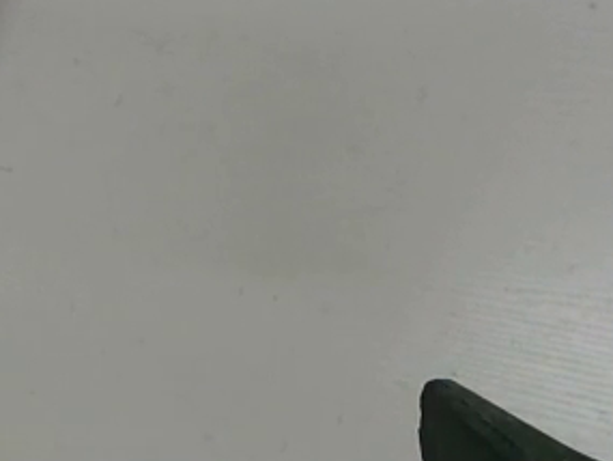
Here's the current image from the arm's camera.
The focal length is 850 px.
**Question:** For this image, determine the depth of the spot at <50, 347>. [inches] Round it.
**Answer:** 15

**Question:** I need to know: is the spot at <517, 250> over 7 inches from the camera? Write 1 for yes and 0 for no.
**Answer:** 1

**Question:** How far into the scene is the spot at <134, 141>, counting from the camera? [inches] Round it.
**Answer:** 16

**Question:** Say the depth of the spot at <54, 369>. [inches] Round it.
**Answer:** 15

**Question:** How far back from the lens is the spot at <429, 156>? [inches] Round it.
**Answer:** 15

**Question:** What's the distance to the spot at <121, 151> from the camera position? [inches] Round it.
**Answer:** 16

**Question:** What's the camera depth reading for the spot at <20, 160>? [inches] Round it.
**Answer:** 16

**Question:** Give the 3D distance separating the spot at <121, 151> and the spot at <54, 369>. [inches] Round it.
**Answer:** 4

